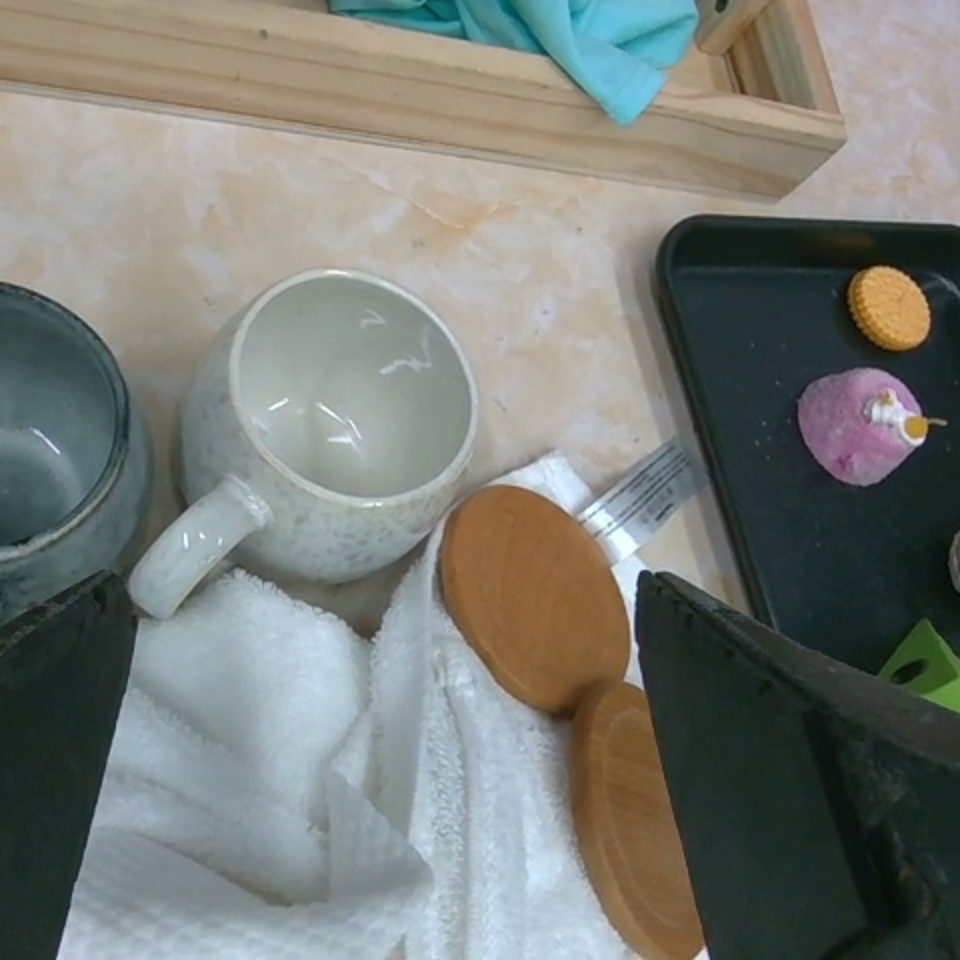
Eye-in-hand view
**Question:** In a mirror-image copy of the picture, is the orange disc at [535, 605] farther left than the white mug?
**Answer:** yes

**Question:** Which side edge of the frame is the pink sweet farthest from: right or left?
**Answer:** left

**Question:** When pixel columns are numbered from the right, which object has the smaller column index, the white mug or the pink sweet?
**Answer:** the pink sweet

